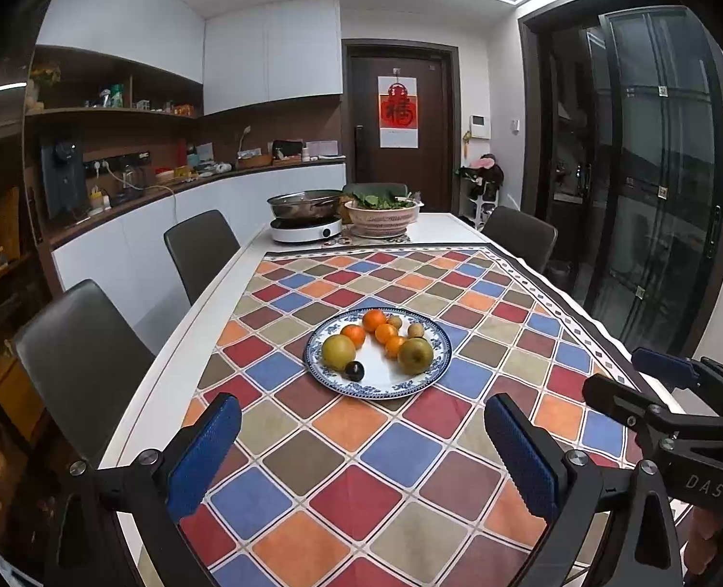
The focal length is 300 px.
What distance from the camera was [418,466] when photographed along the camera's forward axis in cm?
26.7

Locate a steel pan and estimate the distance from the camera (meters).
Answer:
[305,211], 0.899 meters

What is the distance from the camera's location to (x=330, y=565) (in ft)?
0.568

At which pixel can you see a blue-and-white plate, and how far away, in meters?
[434,377], 0.373 meters

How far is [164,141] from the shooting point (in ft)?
5.221

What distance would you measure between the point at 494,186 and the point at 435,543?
237.8 centimetres

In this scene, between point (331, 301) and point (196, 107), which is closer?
point (331, 301)

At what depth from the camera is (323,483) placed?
25.4 cm

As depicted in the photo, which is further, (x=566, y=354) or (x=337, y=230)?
(x=337, y=230)

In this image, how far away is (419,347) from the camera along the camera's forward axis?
381 mm

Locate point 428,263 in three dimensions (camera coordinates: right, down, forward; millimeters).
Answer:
(178, -80, 768)

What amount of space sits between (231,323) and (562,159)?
2858 mm

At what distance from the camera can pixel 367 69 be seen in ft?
6.543

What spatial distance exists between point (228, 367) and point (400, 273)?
1.476 ft

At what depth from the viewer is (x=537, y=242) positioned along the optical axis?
31.57 inches

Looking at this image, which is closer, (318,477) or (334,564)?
(334,564)

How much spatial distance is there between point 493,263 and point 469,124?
77.27 inches

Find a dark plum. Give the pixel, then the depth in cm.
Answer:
(353,371), 37.8 cm

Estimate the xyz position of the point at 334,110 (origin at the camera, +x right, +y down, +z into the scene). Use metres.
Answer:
(-0.209, -1.427, 1.989)

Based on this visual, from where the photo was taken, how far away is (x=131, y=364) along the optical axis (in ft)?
2.134
